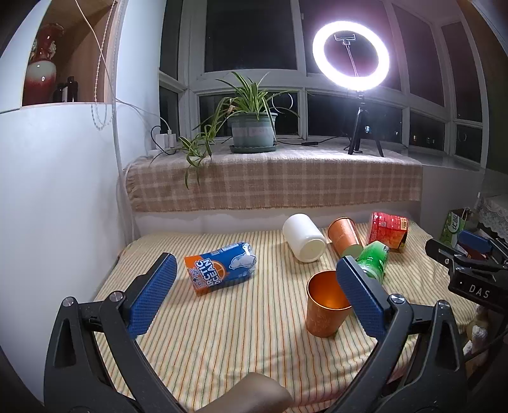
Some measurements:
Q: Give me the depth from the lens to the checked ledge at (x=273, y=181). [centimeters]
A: It's 47.8 cm away.
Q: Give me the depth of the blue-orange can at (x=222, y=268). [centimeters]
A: It's 31.2 cm away.
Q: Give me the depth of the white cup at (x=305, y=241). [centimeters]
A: It's 35.7 cm away.
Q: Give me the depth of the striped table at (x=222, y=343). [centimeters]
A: It's 21.7 cm away.
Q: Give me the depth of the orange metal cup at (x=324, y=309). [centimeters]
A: It's 18.5 cm away.
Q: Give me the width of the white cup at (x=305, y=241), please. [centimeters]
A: 7.1 cm or so.
